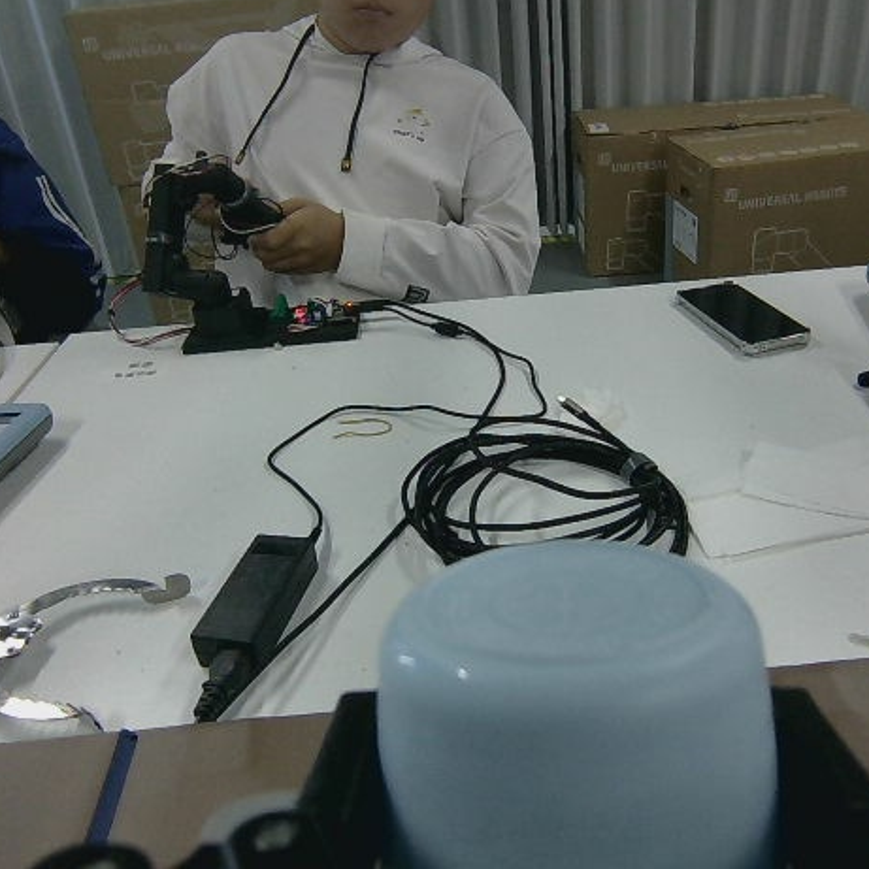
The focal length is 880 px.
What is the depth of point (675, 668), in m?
0.110
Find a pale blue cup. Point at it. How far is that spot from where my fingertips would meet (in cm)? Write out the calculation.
Where the fingertips would meet: pixel (571, 732), depth: about 16.0 cm
Pale blue cup: pixel (575, 694), depth: about 10.5 cm
Forward = object depth - fingertip depth = 10.5 - 16.0 = -5.5 cm
Right of the fingertips: about -0.4 cm
Down from the fingertips: about -2.4 cm
Total distance = sqrt(forward^2 + right^2 + down^2) = sqrt((-5.5)^2 + (-0.4)^2 + (-2.4)^2) = 6.0 cm
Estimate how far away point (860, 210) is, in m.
2.499
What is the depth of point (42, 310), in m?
1.288
